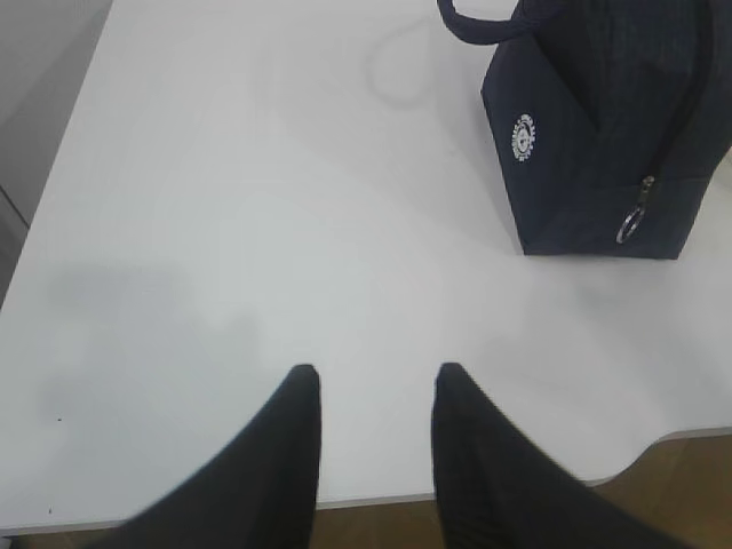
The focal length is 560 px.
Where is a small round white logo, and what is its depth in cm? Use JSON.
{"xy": [524, 130], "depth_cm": 41.4}
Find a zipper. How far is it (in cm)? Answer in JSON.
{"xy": [705, 17], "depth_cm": 28.3}
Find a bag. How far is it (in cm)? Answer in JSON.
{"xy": [606, 94], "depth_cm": 30.8}
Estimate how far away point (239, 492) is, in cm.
7.3
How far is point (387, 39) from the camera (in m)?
0.61
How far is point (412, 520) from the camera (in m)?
0.33
